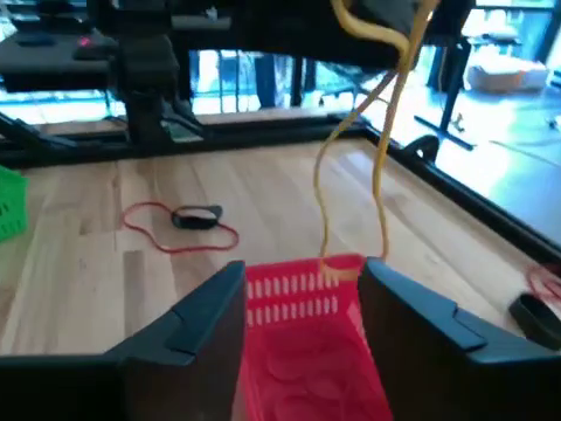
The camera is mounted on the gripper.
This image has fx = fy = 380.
Is the surface at (516, 150) nearer the camera than the surface at (34, 232), or is it the reverse? Answer in a sentence.

Comparing the surface at (516, 150) and the surface at (34, 232), the smaller distance from the camera belongs to the surface at (34, 232).

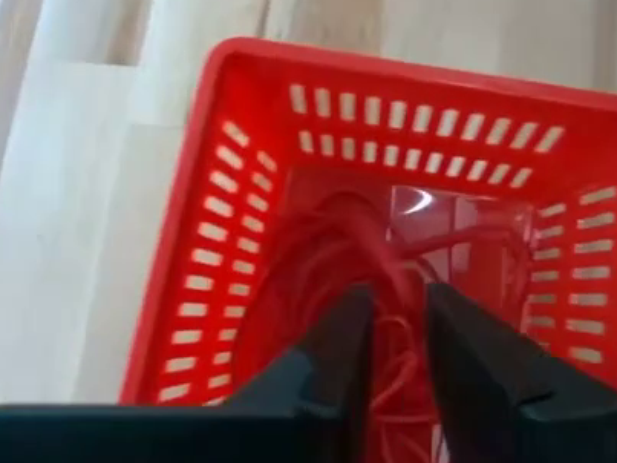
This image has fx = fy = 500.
Is the surface at (473, 174) nearer the camera than the surface at (342, 0), or is it the reverse? Answer in a sentence.

Comparing the surface at (473, 174) and the surface at (342, 0), the smaller distance from the camera belongs to the surface at (473, 174).

